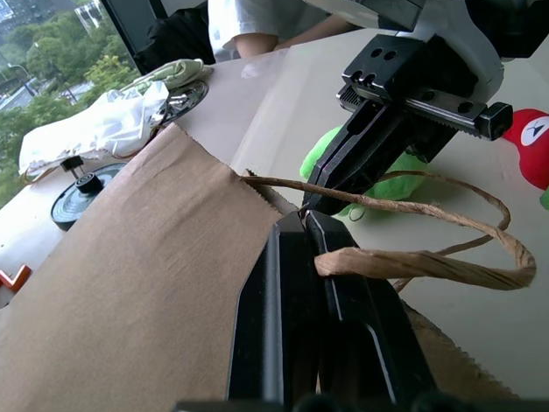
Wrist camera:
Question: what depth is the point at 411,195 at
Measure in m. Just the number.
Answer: 0.274

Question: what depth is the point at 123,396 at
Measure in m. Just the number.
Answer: 0.097

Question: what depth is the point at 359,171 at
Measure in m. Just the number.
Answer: 0.157

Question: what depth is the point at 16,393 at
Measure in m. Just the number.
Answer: 0.117

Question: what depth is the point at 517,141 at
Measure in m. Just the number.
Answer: 0.274

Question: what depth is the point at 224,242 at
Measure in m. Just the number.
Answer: 0.118

